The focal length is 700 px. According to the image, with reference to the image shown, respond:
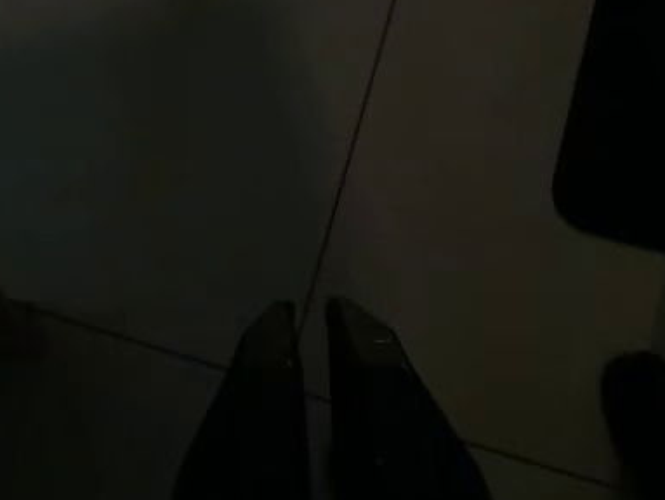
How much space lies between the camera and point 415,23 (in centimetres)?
74.1

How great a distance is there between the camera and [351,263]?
70.1cm

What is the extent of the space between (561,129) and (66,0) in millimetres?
566

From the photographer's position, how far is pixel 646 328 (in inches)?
27.57

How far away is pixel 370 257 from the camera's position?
0.703m

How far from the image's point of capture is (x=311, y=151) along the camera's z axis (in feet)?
2.353

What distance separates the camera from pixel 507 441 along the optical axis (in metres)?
0.681

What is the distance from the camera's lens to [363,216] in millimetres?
709

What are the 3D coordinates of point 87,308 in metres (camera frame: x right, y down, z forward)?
(-0.246, 0.059, 0.680)

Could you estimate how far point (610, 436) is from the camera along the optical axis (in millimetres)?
685

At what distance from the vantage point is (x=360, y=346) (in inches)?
3.54

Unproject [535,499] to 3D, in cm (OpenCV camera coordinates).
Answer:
(19.0, 23.5, 67.5)

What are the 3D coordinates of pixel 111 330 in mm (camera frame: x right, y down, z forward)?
(-220, 81, 678)
